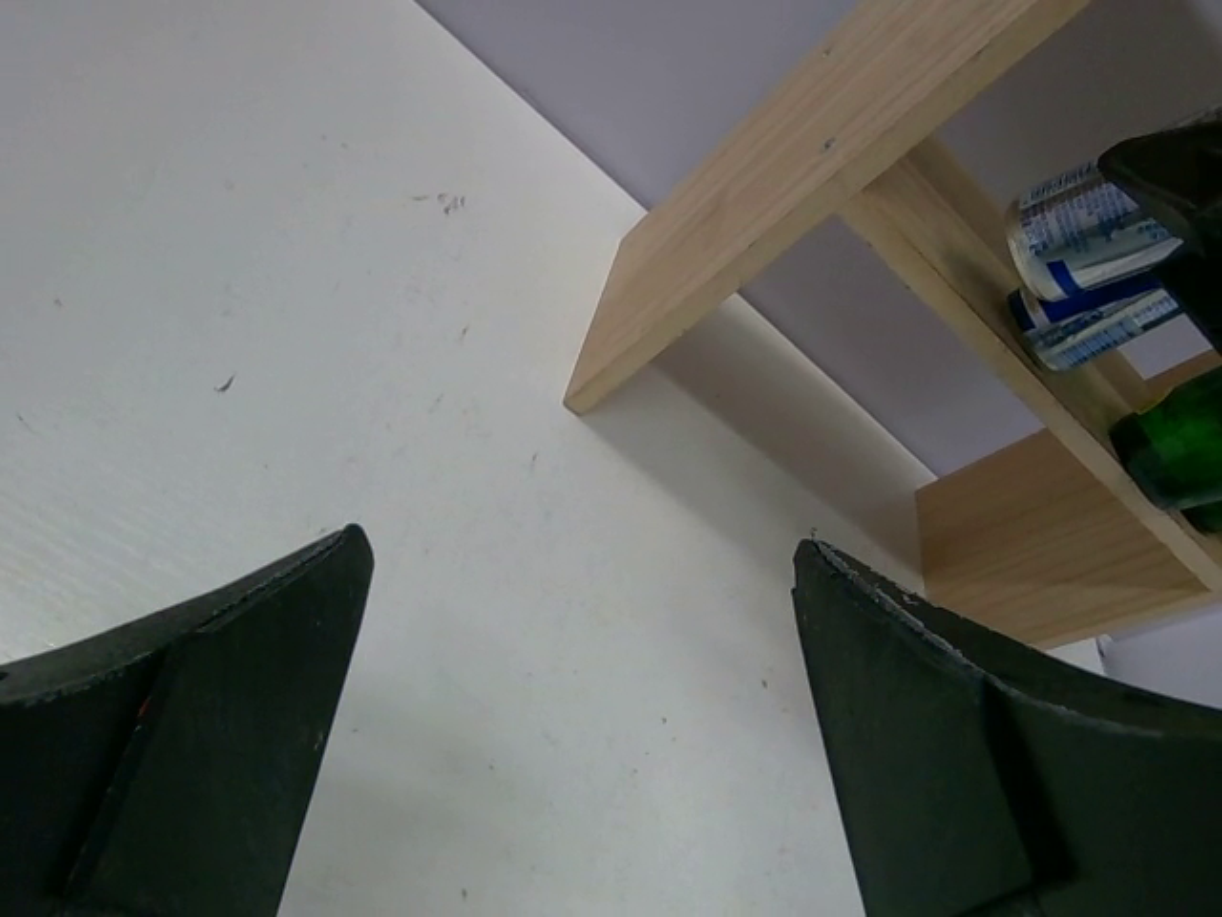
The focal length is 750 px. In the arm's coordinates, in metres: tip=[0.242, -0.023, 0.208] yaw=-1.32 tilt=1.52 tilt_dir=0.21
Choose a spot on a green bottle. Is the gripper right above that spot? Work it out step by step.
Green bottle: pixel (1169, 444)
Going straight down, the gripper lands at: (256, 751)
Error right in the image ≈ 0.364 m
Error up in the image ≈ 0.179 m
Image right, in the arm's axes = (cos(yaw), sin(yaw)) = (cos(-1.32), sin(-1.32)) = (0.248, -0.969)
Image up, in the arm's axes = (-sin(yaw), cos(yaw)) = (0.969, 0.248)
Move = error right · image right + error up · image up = 0.364 · (0.248, -0.969) + 0.179 · (0.969, 0.248) = (0.264, -0.308) m
New position = tip + move = (0.242, -0.023) + (0.264, -0.308) = (0.506, -0.331) m
Length of the move = √(0.264² + (-0.308)²) = 0.406 m
Lined up (within 0.02 m)? 0.406 ≥ 0.02, so no
